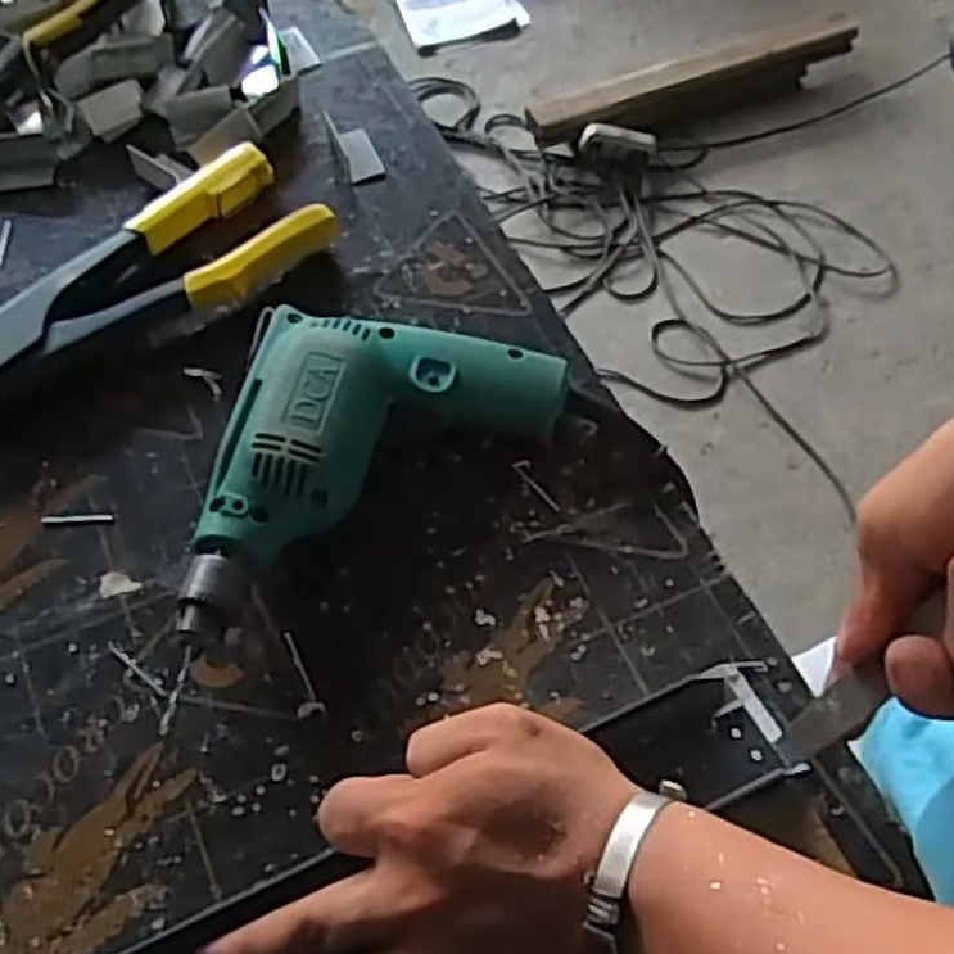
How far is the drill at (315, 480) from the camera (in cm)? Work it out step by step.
Opposite edges: (177, 617), (567, 362)
Real size ≈ 22.3 cm
Size in pixels = √((567 − 177)² + (617 − 362)²) = 466 px
Focal length ≈ 980 px
Distance from the camera = focal length × real size ÷ size in pixels = 980 × 22.3 ÷ 466 = 46.9 cm
